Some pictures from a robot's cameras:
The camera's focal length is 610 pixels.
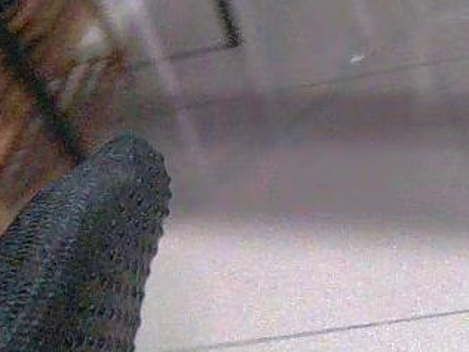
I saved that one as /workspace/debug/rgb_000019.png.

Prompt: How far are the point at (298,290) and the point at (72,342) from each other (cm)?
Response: 82.1 centimeters

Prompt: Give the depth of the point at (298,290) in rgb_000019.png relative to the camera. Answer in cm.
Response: 87.2 centimeters

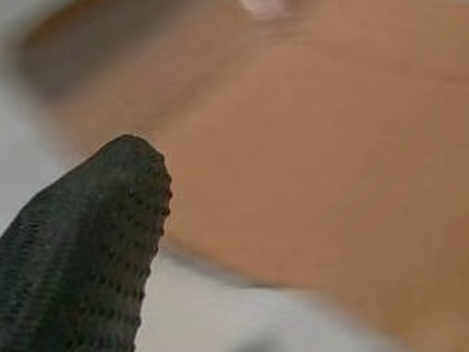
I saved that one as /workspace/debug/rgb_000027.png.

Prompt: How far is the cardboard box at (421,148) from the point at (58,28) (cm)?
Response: 12.9 centimeters

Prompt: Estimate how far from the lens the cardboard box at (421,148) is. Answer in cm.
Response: 18.0 centimeters

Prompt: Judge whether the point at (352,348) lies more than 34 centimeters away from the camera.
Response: no

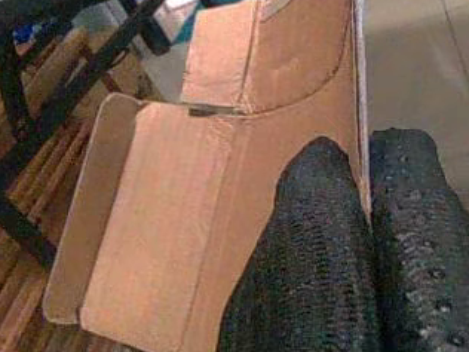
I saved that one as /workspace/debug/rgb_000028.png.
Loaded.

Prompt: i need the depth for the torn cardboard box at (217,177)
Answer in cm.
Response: 21.7 centimeters

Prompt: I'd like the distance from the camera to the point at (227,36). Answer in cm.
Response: 22.6 centimeters

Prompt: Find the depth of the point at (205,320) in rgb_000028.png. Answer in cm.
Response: 20.2 centimeters

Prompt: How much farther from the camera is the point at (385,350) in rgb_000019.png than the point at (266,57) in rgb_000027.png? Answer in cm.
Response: 54.4 centimeters

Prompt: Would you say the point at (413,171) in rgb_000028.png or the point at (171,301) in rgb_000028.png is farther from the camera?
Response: the point at (171,301) in rgb_000028.png

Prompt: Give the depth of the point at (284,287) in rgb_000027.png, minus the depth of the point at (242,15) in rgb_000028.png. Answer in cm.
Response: -4.9 centimeters

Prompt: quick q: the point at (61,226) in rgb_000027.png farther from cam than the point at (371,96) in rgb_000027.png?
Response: no

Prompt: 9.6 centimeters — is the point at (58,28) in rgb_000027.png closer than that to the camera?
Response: no

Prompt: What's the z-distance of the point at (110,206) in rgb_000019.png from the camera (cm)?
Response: 8.1 centimeters

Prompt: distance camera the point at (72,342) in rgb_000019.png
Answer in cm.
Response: 7.2 centimeters

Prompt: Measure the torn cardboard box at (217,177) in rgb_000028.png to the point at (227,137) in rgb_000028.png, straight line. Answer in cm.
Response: 1.5 centimeters

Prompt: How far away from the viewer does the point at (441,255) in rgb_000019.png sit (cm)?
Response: 84.4 centimeters

